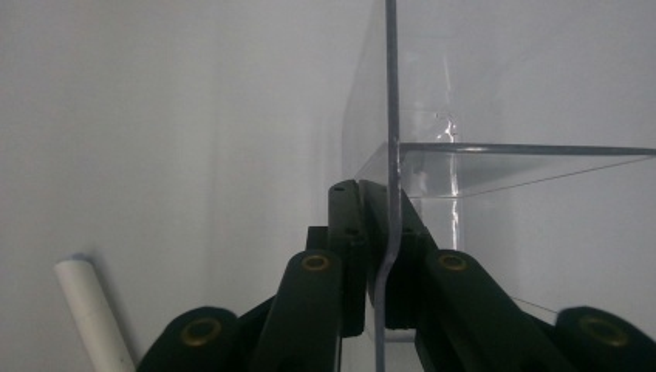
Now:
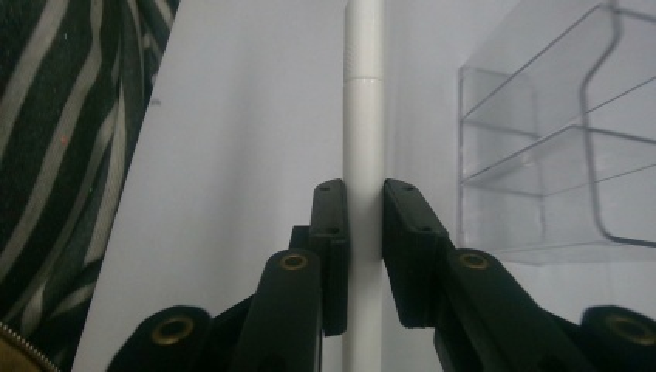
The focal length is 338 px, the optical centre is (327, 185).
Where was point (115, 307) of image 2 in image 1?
out of view
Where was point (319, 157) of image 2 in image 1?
[132, 255]
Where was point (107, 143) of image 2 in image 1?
out of view
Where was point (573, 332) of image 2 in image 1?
on the gripper
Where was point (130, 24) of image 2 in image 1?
out of view
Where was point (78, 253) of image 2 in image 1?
out of view
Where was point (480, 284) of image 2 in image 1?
on the gripper
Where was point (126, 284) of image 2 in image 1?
out of view
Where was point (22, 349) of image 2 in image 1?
out of view
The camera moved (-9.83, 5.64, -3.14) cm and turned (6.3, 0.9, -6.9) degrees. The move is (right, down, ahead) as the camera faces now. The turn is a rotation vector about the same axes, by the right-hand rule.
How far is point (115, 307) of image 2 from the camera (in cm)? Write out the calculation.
Match in image 1: out of view, so can't triangulate
Estimated depth ≈ 15.2 cm
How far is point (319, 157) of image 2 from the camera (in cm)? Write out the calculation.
Match in image 1: (132, 255)
Lens distortion: small
Without the rotation = (132, 255) rotated by (-6.3, -0.9, 6.9) degrees = (110, 270)
Shift in x = 110 − 319 = -209 px
Pixels from centre = 110 − 327 = -217 px
Depth = (focal length × move right − pixels from centre × move ahead) ÷ shift = (338 × (-9.83) − (-217) × (-3.14)) ÷ (-209) = (-3322.54 − 681.38) ÷ (-209) = -4003.92 ÷ (-209) = 19.2 cm
